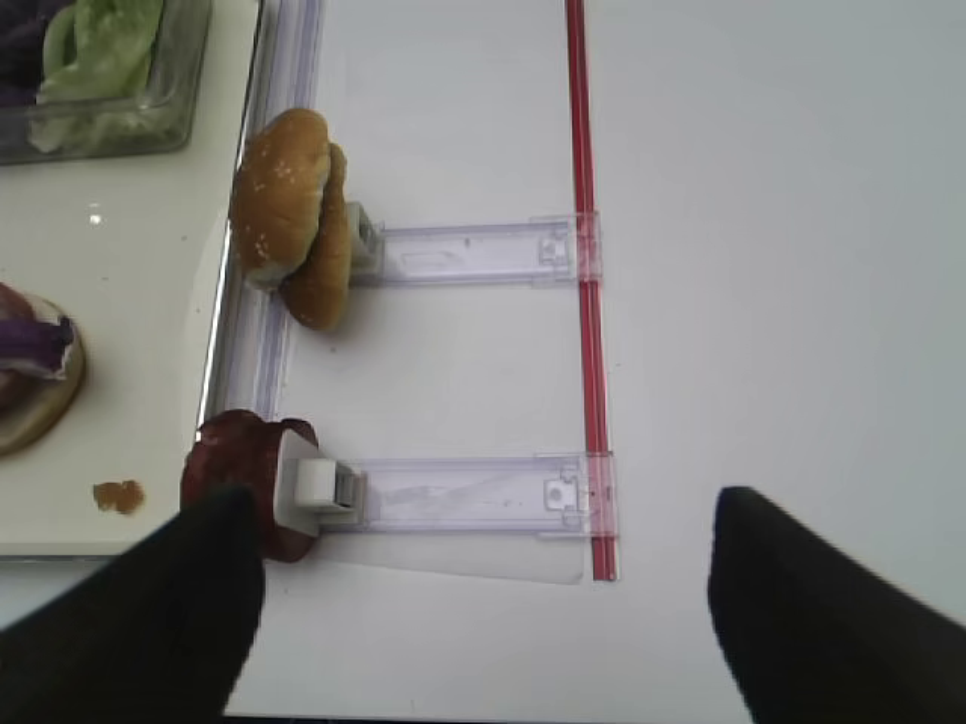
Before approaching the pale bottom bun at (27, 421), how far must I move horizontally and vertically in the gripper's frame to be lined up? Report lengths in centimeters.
It's 22.2 cm left and 9.6 cm down.

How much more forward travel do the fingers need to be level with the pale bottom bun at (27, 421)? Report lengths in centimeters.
22.5 cm more.

